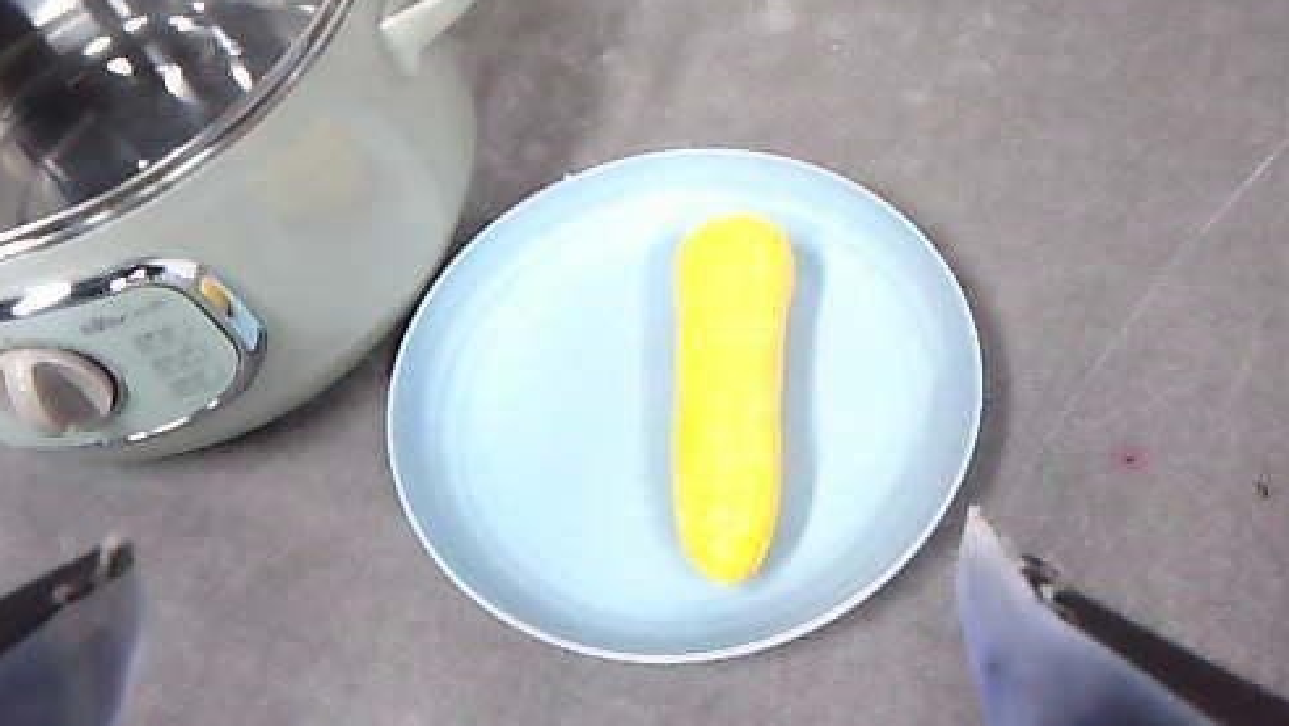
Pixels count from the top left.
Up or down in the image: which way must the lid move to reach the steamer? Return JSON.
Answer: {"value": "down"}
i want the plate at (514, 428) where the corn at (732, 397) is. how far left/right, up/down and forward/back in camera terms? [cm] Round it. Use signs: + is right and up and forward. Return JSON.
Answer: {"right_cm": 7, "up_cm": 1, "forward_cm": -5}
Taking the plate at (514, 428) as reference, does the steamer lie to the right or left of it in the picture? Return JSON.
Answer: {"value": "left"}
right or left: to end up in the horizontal centre of the frame, which way does the lid move? Return JSON.
Answer: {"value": "right"}
Is a gripper opening of 2.3 centimetres wide enough to fit around the corn? Return JSON.
Answer: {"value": false}
